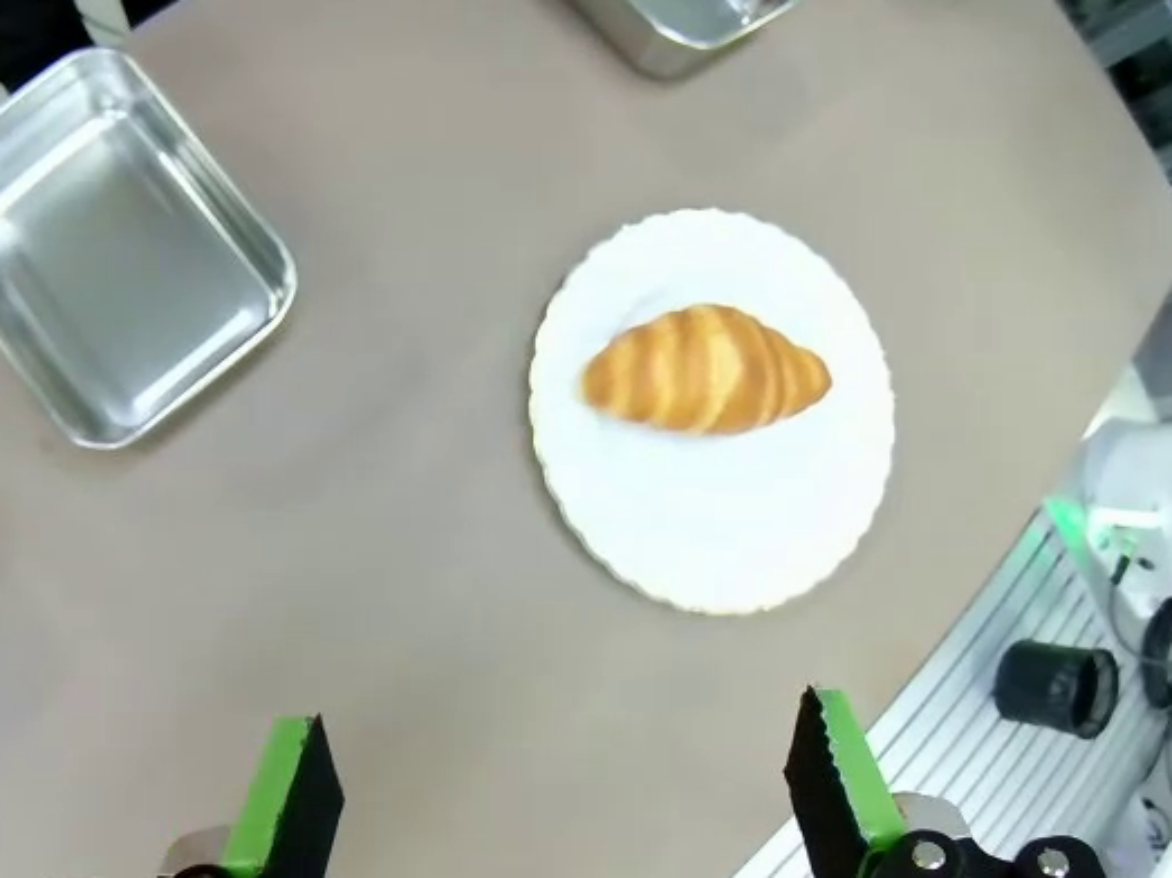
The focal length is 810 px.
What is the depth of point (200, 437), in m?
0.384
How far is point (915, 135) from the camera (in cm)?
48.0
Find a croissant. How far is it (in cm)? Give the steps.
Location: (702, 368)
Edge pixels: (707, 305), (707, 433)
Span in pixels = 433 - 305 = 128 px
Physical span ≈ 6.6 cm
Distance from the camera = focal length · physical span / span in pixels = 810 · 6.6 / 128 = 41.8 cm
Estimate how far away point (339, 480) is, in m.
0.399
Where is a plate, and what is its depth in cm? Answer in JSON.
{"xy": [736, 520], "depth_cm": 43.5}
